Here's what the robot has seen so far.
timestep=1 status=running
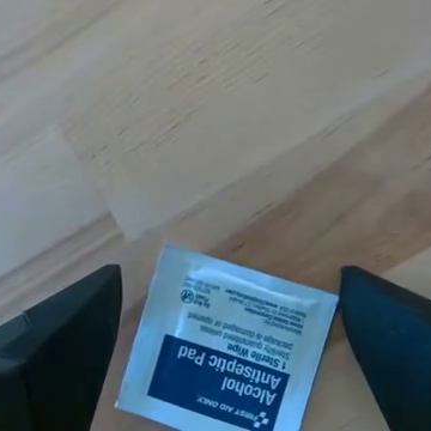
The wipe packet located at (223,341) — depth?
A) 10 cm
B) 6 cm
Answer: A) 10 cm
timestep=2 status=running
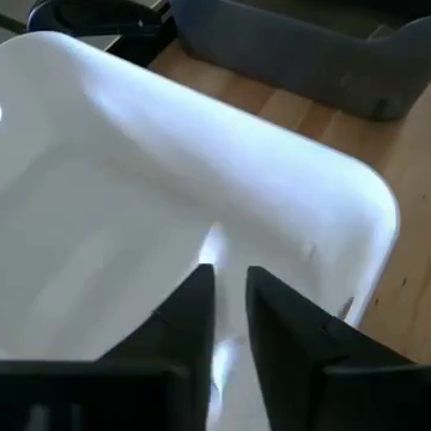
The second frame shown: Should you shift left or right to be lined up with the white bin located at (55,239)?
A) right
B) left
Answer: B) left
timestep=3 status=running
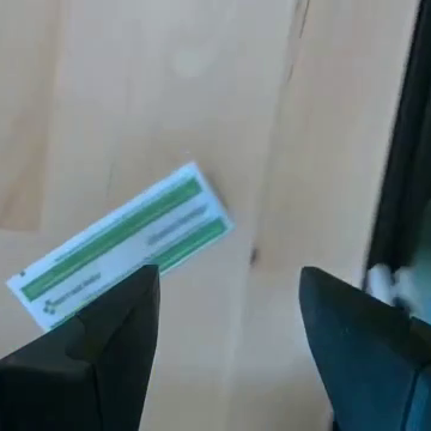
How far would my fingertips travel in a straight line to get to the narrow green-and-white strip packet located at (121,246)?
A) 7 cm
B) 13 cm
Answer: A) 7 cm
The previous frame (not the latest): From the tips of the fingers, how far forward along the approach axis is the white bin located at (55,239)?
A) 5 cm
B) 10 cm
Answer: B) 10 cm
